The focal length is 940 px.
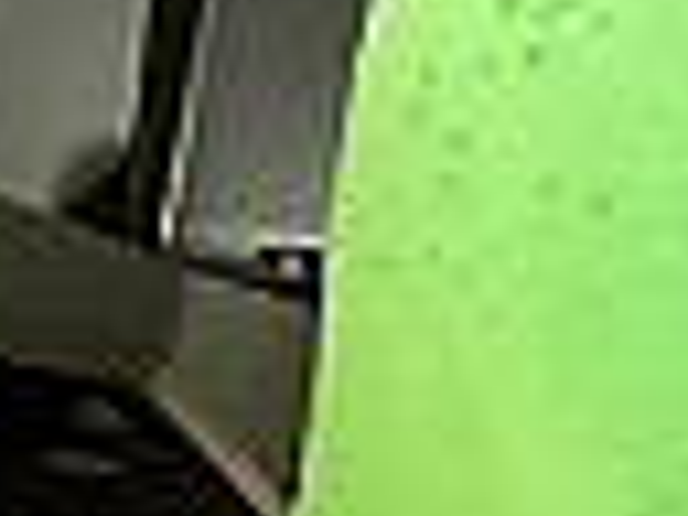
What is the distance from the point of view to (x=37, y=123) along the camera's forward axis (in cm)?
50.6

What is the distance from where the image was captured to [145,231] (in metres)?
0.482

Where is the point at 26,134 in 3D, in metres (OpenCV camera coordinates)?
(-0.150, -0.059, 0.509)

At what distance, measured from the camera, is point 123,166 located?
478 millimetres

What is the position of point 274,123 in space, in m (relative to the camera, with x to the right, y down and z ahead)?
(-0.031, -0.065, 0.482)

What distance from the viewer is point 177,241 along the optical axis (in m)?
0.493

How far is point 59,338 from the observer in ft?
0.740

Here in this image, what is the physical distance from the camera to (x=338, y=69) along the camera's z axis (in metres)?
0.473

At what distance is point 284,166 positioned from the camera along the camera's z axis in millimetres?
475

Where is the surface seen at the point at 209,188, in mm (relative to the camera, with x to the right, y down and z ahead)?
(-63, -33, 492)

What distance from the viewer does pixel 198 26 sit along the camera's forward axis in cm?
50.8

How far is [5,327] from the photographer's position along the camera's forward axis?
21.4 cm
